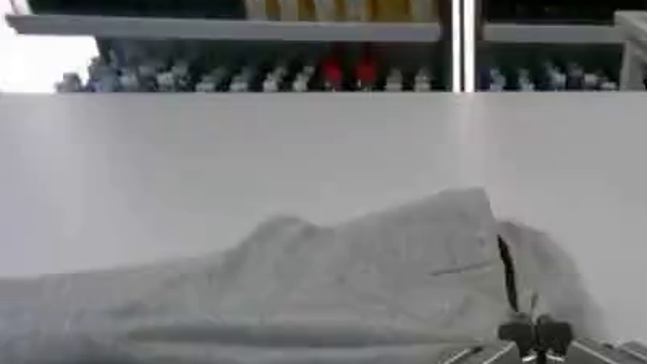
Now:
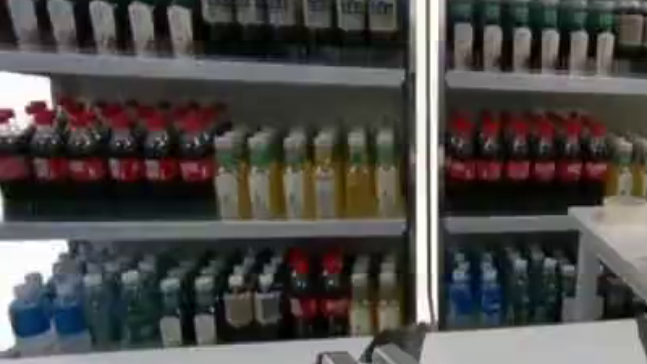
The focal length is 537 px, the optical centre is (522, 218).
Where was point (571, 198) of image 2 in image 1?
[618, 4]
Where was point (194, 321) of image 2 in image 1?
hidden
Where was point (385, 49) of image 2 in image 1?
out of view
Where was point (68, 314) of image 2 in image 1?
hidden
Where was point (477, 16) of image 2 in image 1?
out of view
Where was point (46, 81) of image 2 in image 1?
out of view
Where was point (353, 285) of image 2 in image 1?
hidden
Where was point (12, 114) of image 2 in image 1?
out of view
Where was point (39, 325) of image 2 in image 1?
hidden
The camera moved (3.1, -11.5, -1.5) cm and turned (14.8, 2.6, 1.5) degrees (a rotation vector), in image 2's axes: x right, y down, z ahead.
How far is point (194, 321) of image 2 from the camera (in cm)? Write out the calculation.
Same point in image 1: hidden, so can't triangulate
Depth by eye ~ 127.8 cm
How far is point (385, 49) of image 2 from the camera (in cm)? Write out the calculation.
Same point in image 1: out of view, so can't triangulate
Depth by eye ~ 129.0 cm
